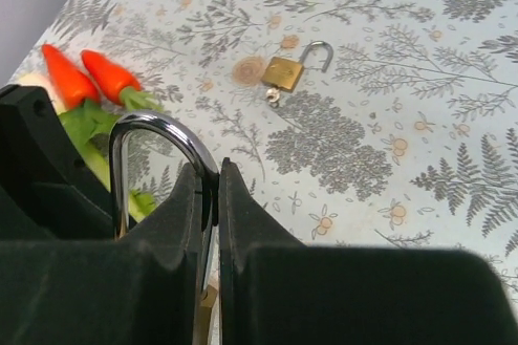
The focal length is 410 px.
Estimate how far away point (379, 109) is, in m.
0.39
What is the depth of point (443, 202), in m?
0.33
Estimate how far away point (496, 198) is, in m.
0.32
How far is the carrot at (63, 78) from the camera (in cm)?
52.3
